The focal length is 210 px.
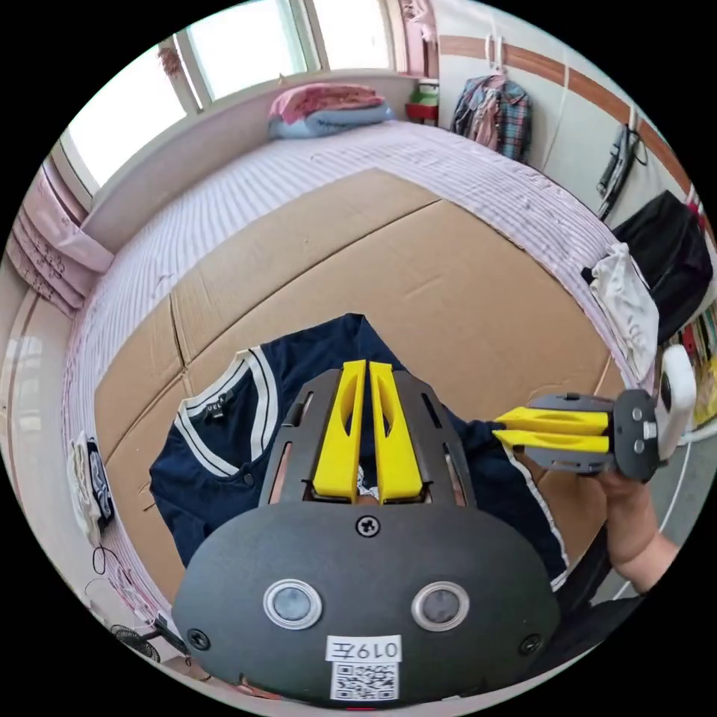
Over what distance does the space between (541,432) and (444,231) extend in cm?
44.3

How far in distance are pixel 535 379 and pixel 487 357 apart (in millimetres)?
101

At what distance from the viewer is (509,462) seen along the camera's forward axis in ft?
0.798

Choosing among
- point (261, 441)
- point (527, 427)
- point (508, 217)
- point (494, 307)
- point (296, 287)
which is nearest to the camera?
point (527, 427)

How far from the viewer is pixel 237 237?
1.553 ft

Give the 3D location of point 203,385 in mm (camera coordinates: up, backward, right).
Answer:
(-44, -347, -315)

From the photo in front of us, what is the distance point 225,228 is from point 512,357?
2.784ft

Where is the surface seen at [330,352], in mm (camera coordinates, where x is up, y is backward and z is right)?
(17, -331, -50)

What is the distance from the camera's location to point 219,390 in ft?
1.083

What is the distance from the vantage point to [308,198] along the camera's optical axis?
0.496 m

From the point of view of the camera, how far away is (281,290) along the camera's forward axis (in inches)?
15.42

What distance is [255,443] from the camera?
0.957ft

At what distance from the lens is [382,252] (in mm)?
398

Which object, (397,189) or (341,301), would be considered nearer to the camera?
(341,301)

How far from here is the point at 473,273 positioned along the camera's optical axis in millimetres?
360

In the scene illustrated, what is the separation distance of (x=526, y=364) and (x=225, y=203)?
111.4 centimetres

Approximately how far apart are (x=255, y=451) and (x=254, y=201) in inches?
31.43

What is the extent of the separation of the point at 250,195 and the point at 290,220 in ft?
1.258

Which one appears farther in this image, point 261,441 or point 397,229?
point 397,229

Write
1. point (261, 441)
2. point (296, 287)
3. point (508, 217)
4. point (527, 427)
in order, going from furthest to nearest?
point (508, 217) > point (296, 287) > point (261, 441) > point (527, 427)

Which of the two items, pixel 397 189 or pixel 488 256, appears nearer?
pixel 488 256

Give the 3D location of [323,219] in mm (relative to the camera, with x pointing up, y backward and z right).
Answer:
(362, -452, -98)

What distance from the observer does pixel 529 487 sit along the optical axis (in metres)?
0.225
